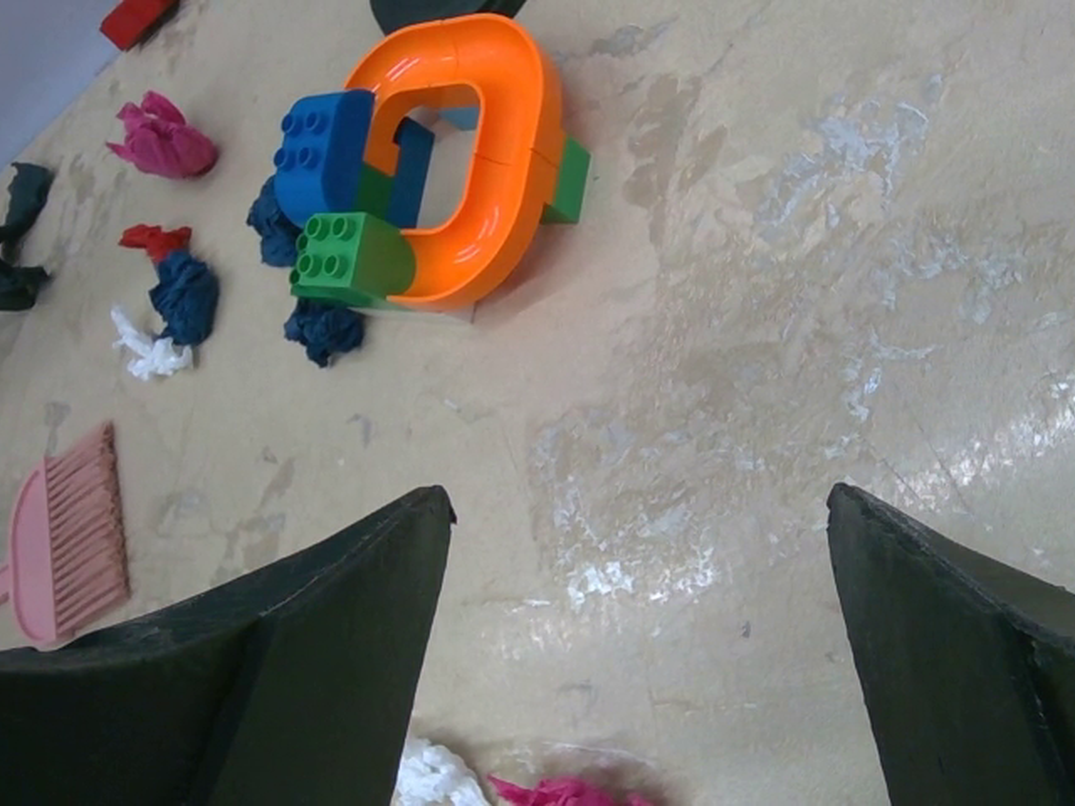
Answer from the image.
Operator: Compared with panning right, does panning the camera left carry less or more chance of the blue block at (326, 121) blocking the middle of the view?
Robot: more
Operator: Sweeping your eyes across from the right edge, would the green block at (351, 269) be seen before or after the midpoint?
Robot: after
